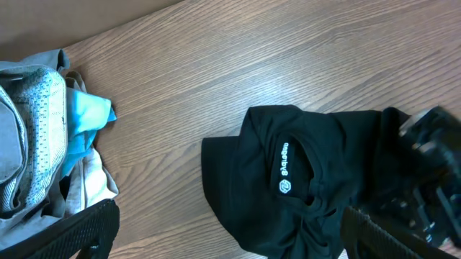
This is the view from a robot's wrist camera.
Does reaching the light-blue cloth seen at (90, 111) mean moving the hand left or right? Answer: left
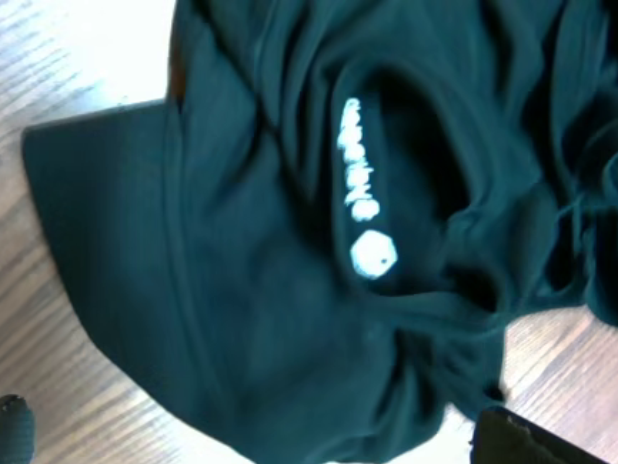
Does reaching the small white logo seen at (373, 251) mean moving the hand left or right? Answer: right
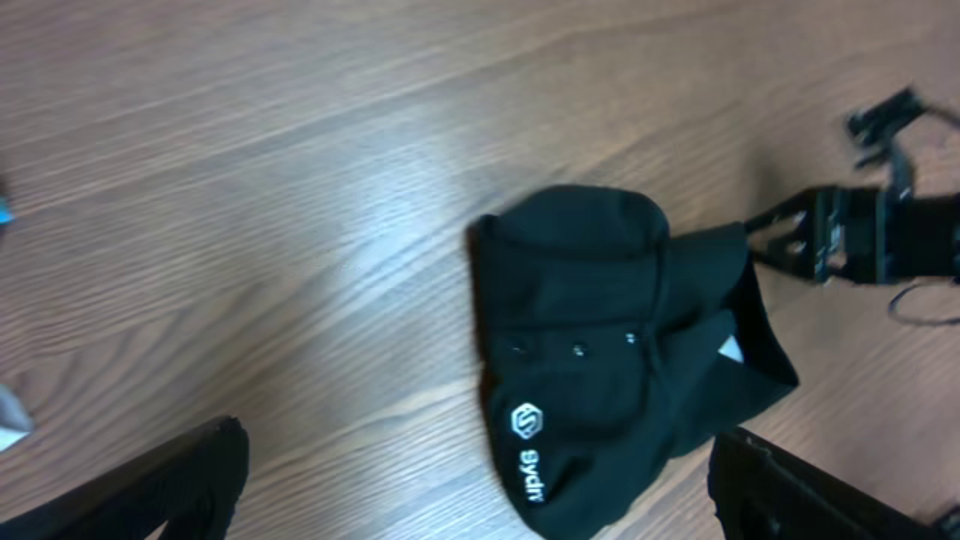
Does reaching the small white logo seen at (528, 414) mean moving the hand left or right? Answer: right
